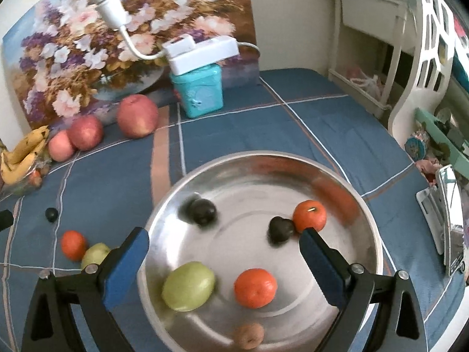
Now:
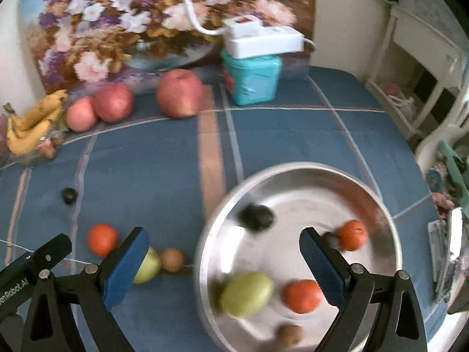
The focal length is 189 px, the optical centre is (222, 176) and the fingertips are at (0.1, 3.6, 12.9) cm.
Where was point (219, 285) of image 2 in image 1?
[161, 279]
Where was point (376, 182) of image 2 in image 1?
[338, 161]
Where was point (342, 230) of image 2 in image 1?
[295, 213]
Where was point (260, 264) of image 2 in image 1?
[207, 257]
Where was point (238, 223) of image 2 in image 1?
[181, 219]
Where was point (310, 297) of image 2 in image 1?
[258, 288]
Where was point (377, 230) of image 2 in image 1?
[343, 209]
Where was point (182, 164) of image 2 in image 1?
[138, 175]
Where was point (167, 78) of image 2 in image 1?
[123, 104]
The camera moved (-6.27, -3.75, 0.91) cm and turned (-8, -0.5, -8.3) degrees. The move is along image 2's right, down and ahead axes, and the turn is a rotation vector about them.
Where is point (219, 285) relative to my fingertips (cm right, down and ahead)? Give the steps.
Match in image 1: (161, 279)
Lens distortion: too large to triangulate
Depth ≈ 15.9 cm
Right of the camera ≈ -0.3 cm
Down from the camera ≈ 10.4 cm
From the fingertips = (right, down, depth) - fingertips = (-0.3, 10.4, 15.9) - (0.1, 3.6, 12.9) = (-0.4, 6.8, 3.0) cm
Between the fingers? no
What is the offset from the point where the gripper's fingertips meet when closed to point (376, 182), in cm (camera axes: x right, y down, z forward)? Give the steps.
Match in image 1: (338, 161)
Lens distortion: too large to triangulate
Depth ≈ 21.7 cm
Right of the camera ≈ 23.5 cm
Down from the camera ≈ 0.9 cm
From the fingertips = (right, down, depth) - fingertips = (23.5, 0.9, 21.7) - (0.1, 3.6, 12.9) = (23.4, -2.7, 8.8) cm
Between the fingers? no
